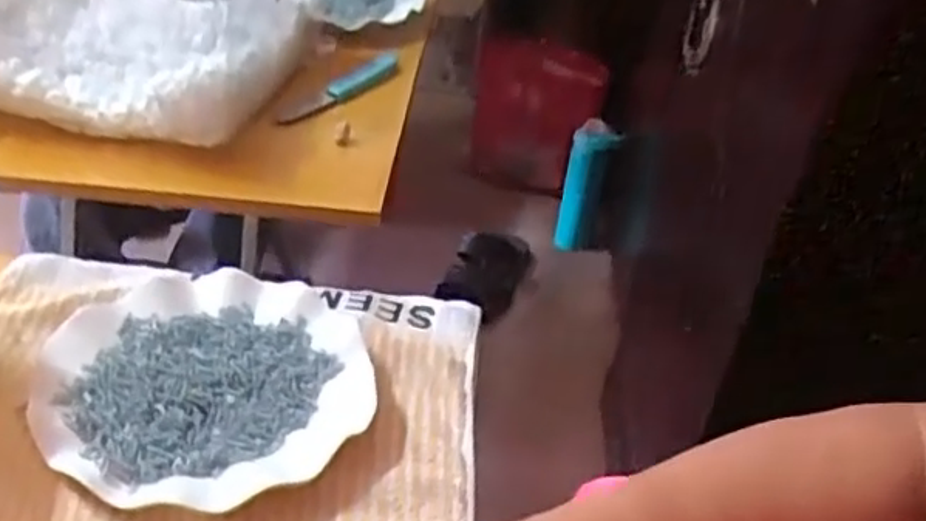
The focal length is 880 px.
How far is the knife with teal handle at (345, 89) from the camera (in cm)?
88.5
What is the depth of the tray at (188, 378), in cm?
50.2
